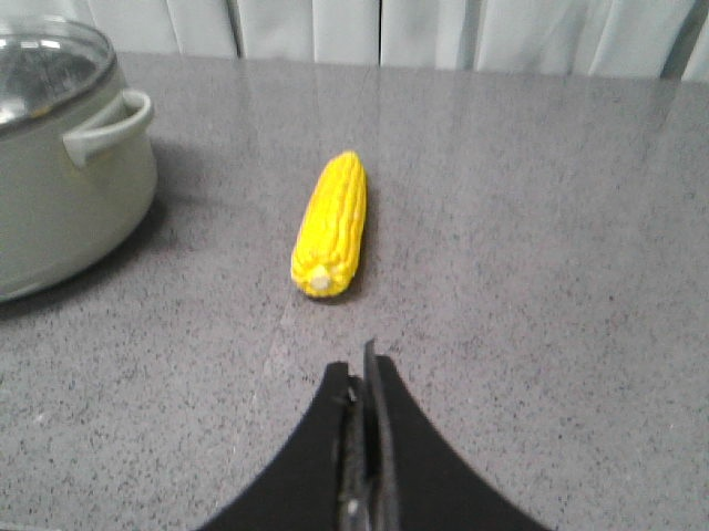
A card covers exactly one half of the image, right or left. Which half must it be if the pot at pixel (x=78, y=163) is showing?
right
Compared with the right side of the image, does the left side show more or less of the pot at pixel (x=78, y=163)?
more
